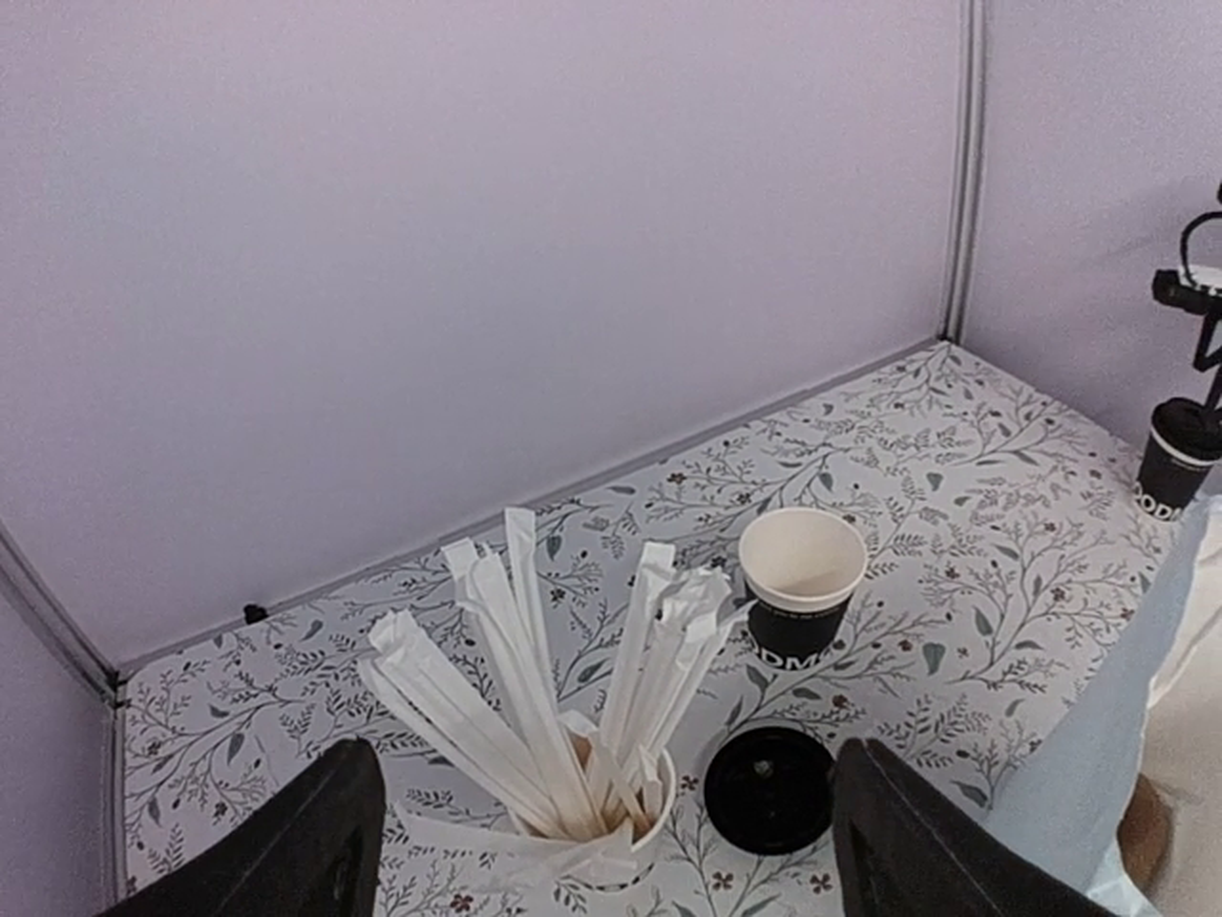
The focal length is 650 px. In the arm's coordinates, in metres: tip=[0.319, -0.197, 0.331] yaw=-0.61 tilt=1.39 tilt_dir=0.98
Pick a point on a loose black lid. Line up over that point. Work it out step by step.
Loose black lid: at (770, 788)
Where the gripper would land: below the picture
Offset right in the picture: about 0.081 m
Offset up in the picture: about 0.134 m
Picture right, in the arm's axes = (cos(yaw), sin(yaw)) = (cos(-0.61), sin(-0.61)) = (0.820, -0.573)
Picture up, in the arm's axes = (-sin(yaw), cos(yaw)) = (0.573, 0.820)
Move = offset right * picture right + offset up * picture up = 0.081 * (0.820, -0.573) + 0.134 * (0.573, 0.820) = (0.143, 0.063) m
New position = tip + move = (0.319, -0.197) + (0.143, 0.063) = (0.462, -0.134) m
Length of the move = sqrt(0.143^2 + 0.063^2) = 0.156 m
Lined up already (within 0.02 m)? 0.156 >= 0.02, so no
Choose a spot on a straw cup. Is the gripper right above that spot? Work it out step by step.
Straw cup: at (573, 805)
Where the gripper would land: below the picture
Offset right in the picture: about -0.038 m
Offset up in the picture: about 0.092 m
Picture right, in the arm's axes = (cos(yaw), sin(yaw)) = (cos(-0.61), sin(-0.61)) = (0.820, -0.573)
Picture up, in the arm's axes = (-sin(yaw), cos(yaw)) = (0.573, 0.820)
Move = offset right * picture right + offset up * picture up = -0.038 * (0.820, -0.573) + 0.092 * (0.573, 0.820) = (0.022, 0.097) m
New position = tip + move = (0.319, -0.197) + (0.022, 0.097) = (0.341, -0.100) m
Length of the move = sqrt(0.022^2 + 0.097^2) = 0.099 m
Lined up (within 0.02 m)? 0.099 >= 0.02, so no
